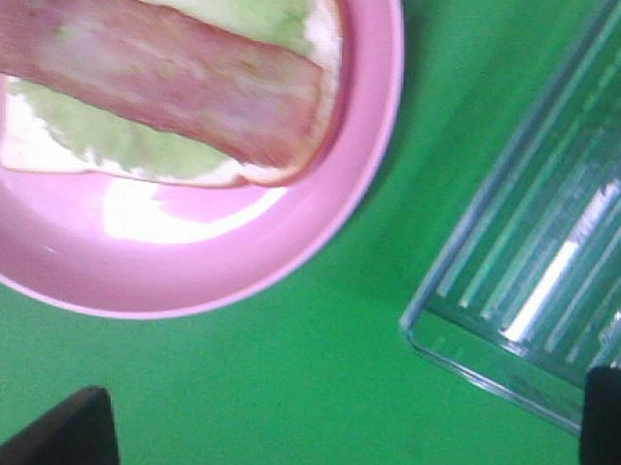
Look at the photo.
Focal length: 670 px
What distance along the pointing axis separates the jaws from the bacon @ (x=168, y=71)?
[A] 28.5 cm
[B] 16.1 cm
B
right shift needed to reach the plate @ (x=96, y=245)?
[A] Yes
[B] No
B
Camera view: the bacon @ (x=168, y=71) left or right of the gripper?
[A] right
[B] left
B
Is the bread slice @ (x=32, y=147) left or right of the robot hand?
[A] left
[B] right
A
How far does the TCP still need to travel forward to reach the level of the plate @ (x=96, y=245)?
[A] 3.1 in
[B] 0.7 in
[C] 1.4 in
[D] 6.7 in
D
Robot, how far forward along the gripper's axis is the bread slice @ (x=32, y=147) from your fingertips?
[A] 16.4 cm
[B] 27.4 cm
A
